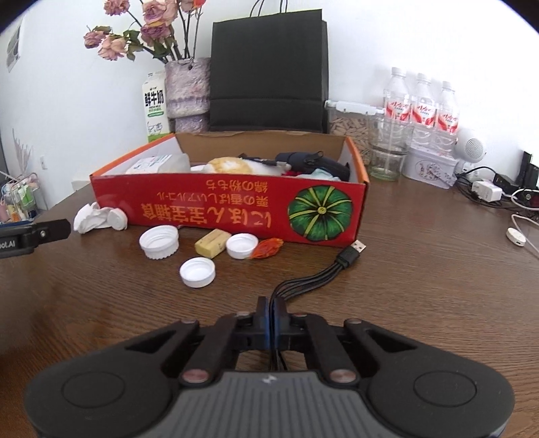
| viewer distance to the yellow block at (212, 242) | 23.8 cm |
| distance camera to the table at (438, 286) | 19.8 cm |
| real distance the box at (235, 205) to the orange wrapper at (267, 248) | 5.3 cm |
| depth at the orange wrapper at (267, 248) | 23.4 cm |
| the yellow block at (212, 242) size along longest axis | 3.8 cm |
